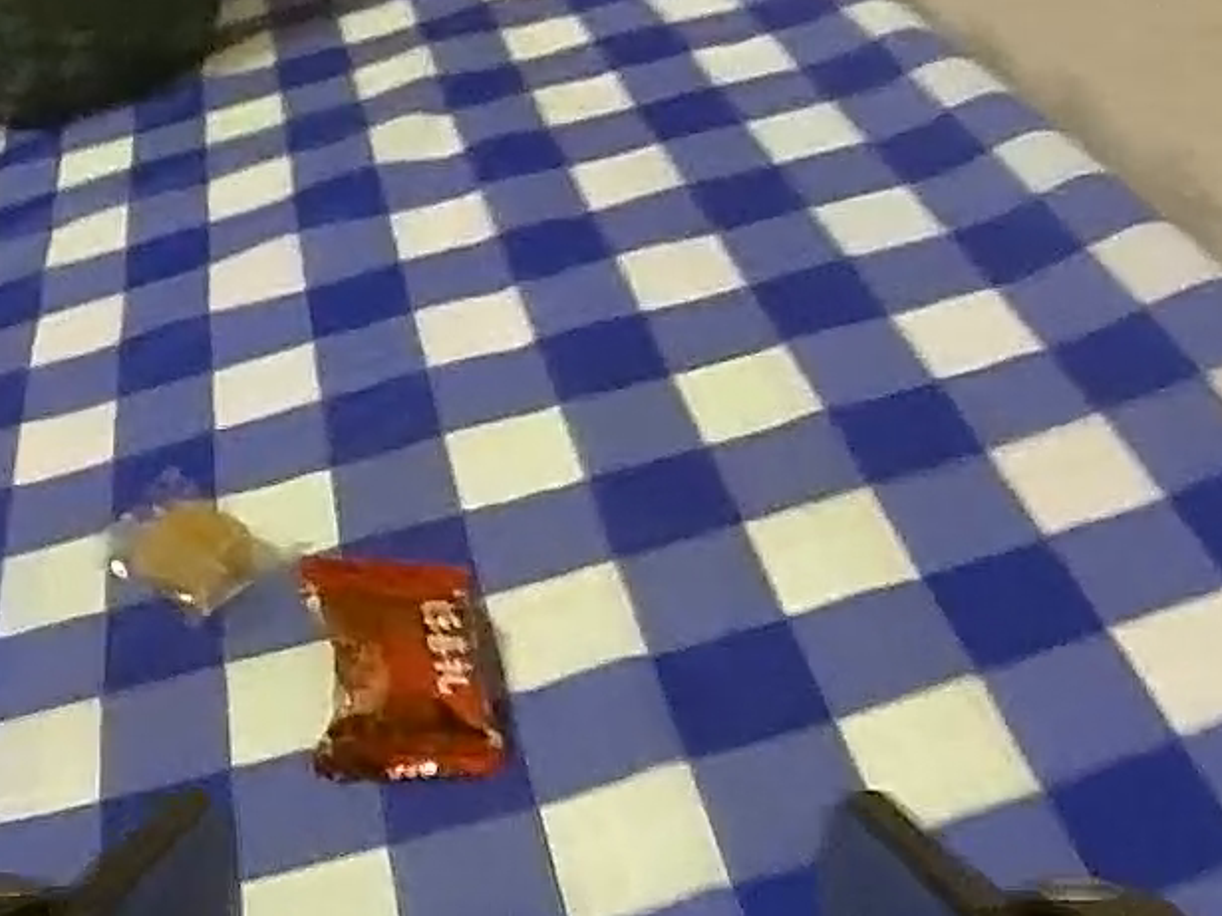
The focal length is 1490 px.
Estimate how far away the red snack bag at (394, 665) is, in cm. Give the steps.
Physical size ≈ 2.8 cm
Endpoints: (336, 669), (489, 659)
Size in pixels = sqrt((489 - 336)^2 + (669 - 659)^2) = 153 px
Depth = focal length * physical size / size in pixels = 1490 * 2.8 / 153 = 27.3 cm
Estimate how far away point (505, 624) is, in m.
0.291
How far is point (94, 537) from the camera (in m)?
0.336
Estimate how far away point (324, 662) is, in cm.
29.2
